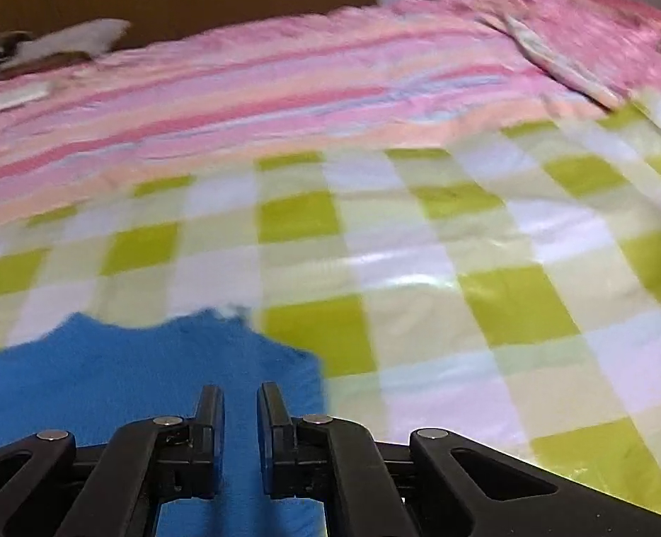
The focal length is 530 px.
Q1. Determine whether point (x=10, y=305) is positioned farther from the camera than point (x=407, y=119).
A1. no

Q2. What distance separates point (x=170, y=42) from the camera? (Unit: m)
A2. 0.998m

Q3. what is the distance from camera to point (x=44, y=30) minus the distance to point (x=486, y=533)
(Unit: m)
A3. 1.739m

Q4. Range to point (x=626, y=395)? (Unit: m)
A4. 0.217m

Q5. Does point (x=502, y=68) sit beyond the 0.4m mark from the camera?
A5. yes

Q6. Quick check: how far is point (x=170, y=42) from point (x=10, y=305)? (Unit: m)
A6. 0.851m

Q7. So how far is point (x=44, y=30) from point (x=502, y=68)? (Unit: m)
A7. 1.974m

